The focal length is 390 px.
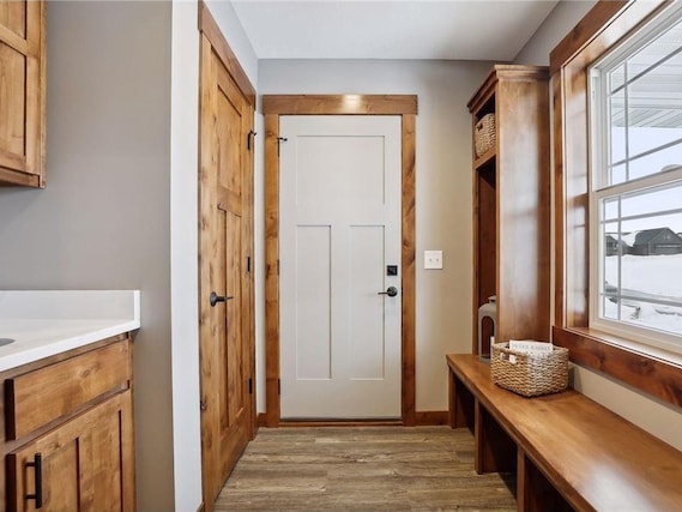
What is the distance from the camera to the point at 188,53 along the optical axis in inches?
60.3

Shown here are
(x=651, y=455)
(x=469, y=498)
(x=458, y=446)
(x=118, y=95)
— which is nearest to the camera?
(x=651, y=455)

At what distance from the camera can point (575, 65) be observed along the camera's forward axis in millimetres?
1809

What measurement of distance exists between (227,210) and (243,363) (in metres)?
0.94

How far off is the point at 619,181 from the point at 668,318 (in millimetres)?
616

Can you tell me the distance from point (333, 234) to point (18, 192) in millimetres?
1628

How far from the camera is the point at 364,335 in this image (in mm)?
2621

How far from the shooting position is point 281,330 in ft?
8.64

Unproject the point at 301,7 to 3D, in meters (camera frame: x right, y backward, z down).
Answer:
(-0.21, -2.05, -1.31)

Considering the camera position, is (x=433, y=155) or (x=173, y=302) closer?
(x=173, y=302)

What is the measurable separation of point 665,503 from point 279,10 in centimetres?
252

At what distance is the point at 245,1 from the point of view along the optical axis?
202cm

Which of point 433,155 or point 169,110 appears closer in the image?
point 169,110

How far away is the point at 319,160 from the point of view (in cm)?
261

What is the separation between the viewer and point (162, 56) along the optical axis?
139cm

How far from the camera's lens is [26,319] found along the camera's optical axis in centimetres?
137

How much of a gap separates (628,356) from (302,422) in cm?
196

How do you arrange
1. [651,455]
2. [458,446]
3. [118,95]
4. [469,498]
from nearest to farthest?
[651,455]
[118,95]
[469,498]
[458,446]

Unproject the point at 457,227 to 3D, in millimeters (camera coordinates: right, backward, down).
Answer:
(799, -2609, -197)

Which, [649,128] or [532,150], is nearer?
[649,128]

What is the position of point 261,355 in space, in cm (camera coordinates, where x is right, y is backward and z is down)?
(-53, -262, 67)

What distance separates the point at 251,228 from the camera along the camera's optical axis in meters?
2.49

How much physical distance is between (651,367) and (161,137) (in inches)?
74.3
